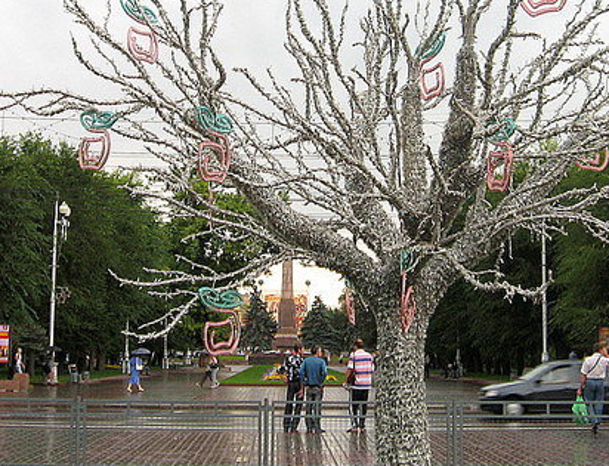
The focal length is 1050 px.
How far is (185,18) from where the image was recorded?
8533 millimetres

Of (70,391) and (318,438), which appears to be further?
(70,391)

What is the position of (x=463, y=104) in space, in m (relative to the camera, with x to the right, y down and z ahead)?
(1.29, -1.04, 8.48)

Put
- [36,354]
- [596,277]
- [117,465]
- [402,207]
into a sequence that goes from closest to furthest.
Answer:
[402,207] < [117,465] < [596,277] < [36,354]

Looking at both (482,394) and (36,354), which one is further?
(36,354)

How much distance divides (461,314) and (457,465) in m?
44.2

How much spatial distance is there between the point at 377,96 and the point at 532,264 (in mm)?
42857

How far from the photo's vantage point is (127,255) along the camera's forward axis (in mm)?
60948

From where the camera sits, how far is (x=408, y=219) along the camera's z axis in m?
8.73

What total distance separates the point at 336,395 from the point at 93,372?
31.9 meters

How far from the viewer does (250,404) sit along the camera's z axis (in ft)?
50.3

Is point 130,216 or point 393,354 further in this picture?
point 130,216

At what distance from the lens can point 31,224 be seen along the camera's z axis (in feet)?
144

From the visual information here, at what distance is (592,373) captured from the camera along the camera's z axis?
66.0 feet

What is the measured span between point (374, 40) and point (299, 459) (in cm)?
751

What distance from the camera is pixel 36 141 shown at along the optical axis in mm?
59186

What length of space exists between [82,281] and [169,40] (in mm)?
49099

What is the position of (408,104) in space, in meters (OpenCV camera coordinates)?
(0.93, -1.15, 9.33)

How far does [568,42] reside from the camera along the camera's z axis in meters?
8.64

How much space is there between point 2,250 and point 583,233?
23.1 metres

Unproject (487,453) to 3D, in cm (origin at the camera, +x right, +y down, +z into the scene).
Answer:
(276, 333, 1596)

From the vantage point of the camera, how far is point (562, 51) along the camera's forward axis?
8.67 meters

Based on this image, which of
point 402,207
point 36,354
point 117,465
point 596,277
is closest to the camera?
point 402,207
